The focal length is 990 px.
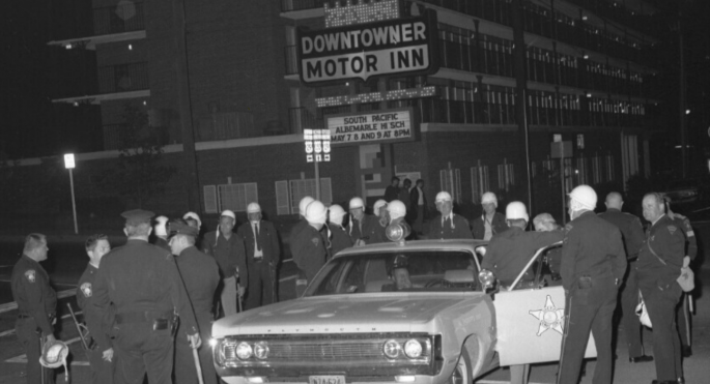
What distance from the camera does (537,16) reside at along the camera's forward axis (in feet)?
179

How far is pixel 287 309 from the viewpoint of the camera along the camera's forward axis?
871cm

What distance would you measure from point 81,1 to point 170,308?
40.1 metres

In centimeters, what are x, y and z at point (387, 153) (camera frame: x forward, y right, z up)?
(3717, 120, 143)

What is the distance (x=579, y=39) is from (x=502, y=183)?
59.8 ft

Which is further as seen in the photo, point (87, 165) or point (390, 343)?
point (87, 165)

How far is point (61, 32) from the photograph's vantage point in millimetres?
44732

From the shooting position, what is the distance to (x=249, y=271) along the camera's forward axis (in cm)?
1370

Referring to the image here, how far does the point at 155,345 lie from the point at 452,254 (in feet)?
10.5

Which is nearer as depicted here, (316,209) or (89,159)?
(316,209)

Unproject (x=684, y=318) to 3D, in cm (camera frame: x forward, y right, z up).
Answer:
(1096, 361, -139)

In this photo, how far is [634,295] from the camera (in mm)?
10855

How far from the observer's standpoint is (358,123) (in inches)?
1363

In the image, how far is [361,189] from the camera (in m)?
37.7

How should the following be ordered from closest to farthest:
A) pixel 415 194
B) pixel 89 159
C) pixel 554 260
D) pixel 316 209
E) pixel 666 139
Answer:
pixel 554 260
pixel 316 209
pixel 415 194
pixel 89 159
pixel 666 139

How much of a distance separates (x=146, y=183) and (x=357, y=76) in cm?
1125

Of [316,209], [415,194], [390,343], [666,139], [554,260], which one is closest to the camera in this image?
[390,343]

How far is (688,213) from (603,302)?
32723 millimetres

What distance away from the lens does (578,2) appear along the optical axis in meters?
63.3

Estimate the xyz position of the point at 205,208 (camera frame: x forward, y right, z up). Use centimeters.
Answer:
(4092, -616, -68)

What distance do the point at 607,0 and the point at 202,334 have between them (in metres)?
66.2

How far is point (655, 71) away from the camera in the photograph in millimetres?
78756

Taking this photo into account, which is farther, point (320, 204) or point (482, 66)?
point (482, 66)
